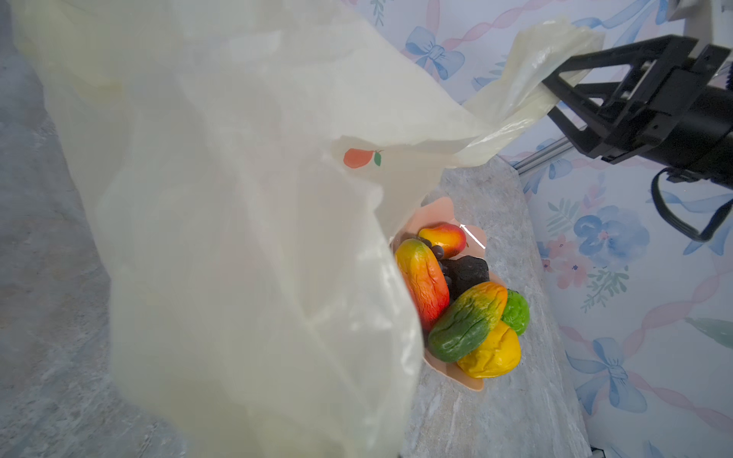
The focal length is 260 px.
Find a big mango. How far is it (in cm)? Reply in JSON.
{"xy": [462, 329], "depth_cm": 27.8}
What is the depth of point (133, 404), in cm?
19.7
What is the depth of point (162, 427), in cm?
20.2
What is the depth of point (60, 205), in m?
0.207
